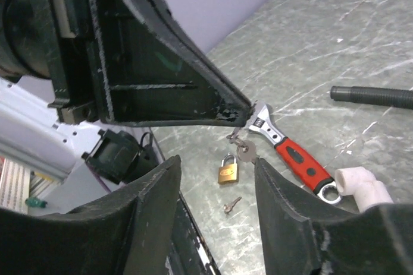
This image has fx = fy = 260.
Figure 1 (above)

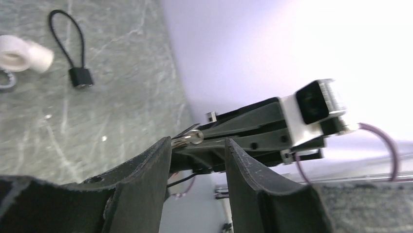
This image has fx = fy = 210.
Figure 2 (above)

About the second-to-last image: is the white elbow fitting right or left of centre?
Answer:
right
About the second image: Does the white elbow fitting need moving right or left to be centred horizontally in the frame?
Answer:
right
